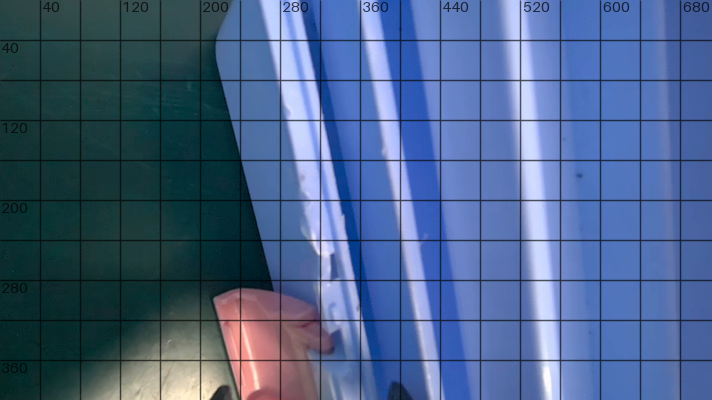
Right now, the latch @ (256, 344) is 0.029 metres from the gripper tips.
